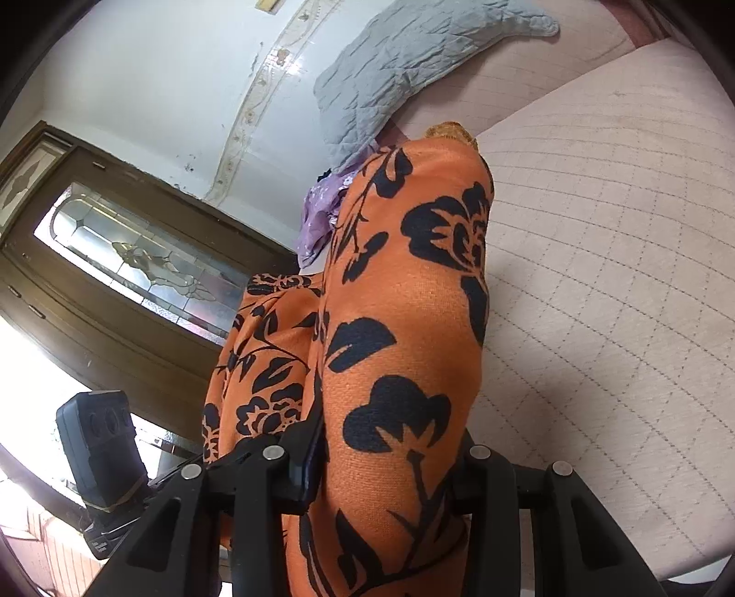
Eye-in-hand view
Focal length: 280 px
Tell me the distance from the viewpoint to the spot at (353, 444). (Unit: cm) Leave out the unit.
7.2
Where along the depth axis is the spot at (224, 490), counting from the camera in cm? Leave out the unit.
6.6
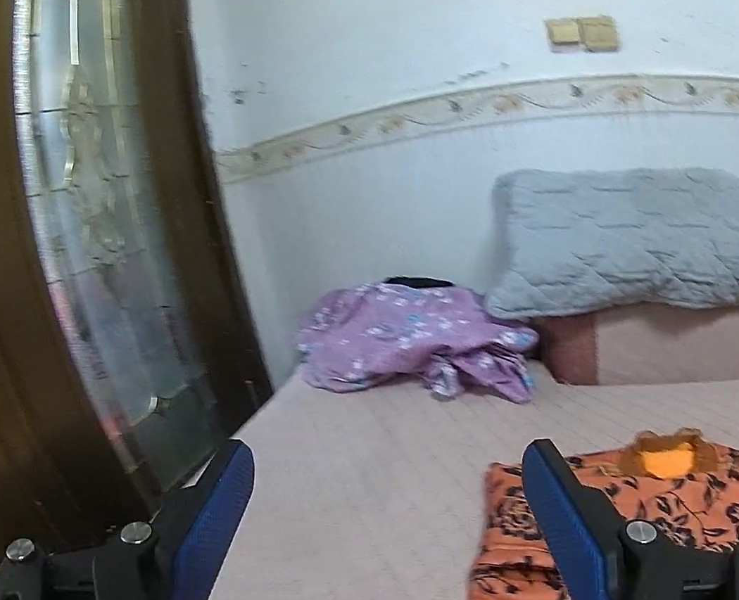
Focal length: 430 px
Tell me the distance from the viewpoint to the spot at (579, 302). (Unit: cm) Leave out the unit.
68.4
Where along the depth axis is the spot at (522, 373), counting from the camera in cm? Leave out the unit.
70.7
